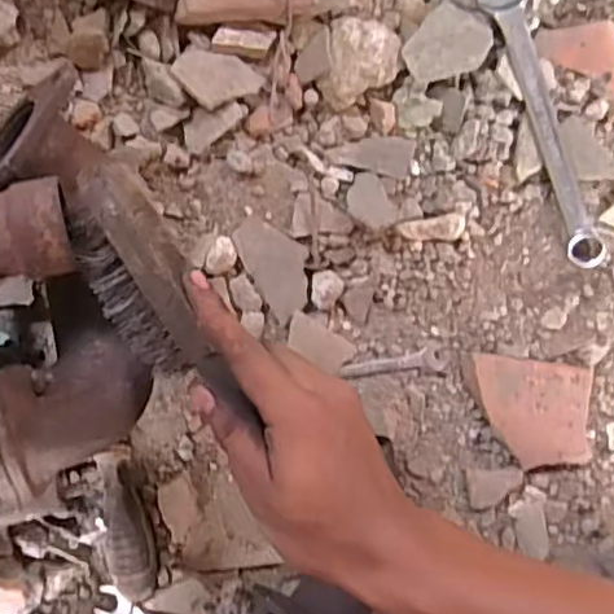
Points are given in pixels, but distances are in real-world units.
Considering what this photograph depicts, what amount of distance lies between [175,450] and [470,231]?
256 mm

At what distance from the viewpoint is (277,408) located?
35.5 centimetres

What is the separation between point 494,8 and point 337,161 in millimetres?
145

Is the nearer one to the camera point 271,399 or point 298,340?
point 271,399

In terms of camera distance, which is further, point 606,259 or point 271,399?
point 606,259

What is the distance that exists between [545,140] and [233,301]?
239 mm

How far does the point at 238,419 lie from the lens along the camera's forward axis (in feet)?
1.203

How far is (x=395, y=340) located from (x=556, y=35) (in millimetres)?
236

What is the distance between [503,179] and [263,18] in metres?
0.199

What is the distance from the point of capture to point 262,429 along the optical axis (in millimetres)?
366

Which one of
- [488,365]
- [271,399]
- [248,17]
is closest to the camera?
[271,399]

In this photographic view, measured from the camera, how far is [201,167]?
0.488 metres

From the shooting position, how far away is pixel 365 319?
510mm

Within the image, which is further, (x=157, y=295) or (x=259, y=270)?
(x=259, y=270)

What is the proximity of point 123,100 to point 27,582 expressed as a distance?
1.066 ft

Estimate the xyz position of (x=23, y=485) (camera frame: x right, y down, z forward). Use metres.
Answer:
(-0.150, 0.094, 0.376)

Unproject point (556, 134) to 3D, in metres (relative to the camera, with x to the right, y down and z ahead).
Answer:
(0.168, -0.118, 0.505)

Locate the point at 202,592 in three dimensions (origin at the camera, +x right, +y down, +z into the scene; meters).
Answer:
(-0.069, 0.185, 0.475)

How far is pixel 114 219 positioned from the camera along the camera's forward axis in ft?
1.163

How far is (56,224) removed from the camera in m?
0.350

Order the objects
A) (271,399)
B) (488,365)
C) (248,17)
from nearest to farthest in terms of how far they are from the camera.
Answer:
(271,399) < (248,17) < (488,365)

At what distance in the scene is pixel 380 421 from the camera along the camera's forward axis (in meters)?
0.509

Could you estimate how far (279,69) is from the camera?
48.1 centimetres
